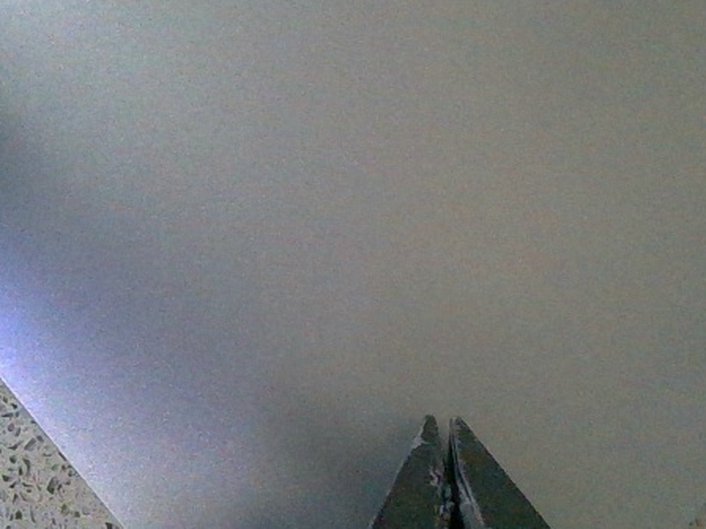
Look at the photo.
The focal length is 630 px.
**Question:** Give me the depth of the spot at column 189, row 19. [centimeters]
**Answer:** 14.5 cm

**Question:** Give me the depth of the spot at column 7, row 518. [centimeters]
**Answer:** 14.1 cm

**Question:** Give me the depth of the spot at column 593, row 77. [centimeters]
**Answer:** 13.7 cm

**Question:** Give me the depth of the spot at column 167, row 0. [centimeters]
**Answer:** 14.6 cm

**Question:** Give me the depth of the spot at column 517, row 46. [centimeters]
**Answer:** 14.0 cm

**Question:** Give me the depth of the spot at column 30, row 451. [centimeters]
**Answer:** 14.2 cm

